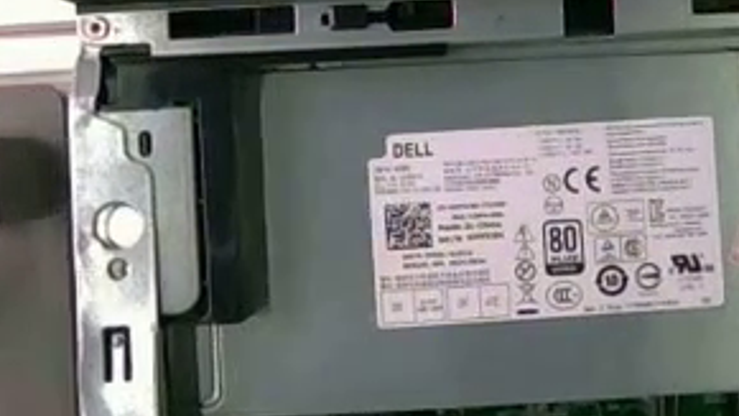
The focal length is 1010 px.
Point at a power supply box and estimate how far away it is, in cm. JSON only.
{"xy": [495, 228], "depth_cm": 22.4}
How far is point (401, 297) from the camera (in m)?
0.223
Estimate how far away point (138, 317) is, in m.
0.209
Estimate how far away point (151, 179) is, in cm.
21.0
